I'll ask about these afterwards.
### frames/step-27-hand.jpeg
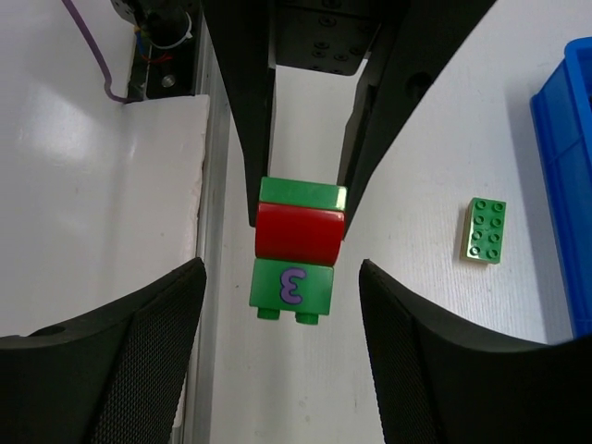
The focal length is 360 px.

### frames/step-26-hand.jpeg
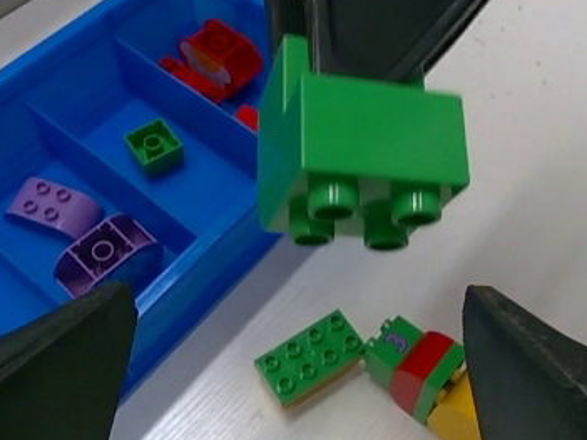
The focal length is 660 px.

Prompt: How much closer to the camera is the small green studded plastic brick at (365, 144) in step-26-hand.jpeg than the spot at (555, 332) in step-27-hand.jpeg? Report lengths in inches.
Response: 9.4 inches.

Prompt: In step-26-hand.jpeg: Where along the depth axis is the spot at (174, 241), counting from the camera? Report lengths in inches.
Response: 17.3 inches.

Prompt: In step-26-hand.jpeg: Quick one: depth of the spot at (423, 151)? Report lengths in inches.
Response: 4.6 inches.

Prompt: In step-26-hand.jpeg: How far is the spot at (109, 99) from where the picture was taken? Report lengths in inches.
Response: 20.5 inches.

